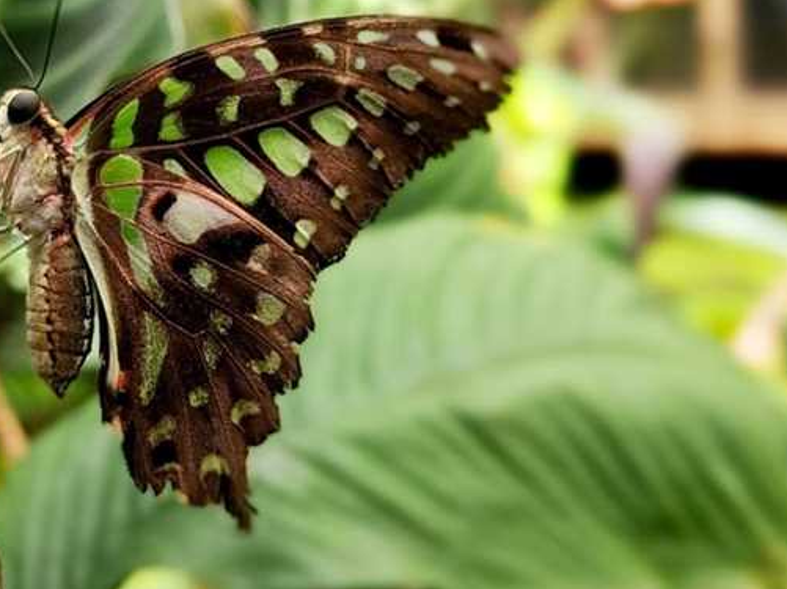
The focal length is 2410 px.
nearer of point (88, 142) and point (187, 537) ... Point (88, 142)
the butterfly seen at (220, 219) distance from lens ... 24.6 cm
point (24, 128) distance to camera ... 25.1 cm
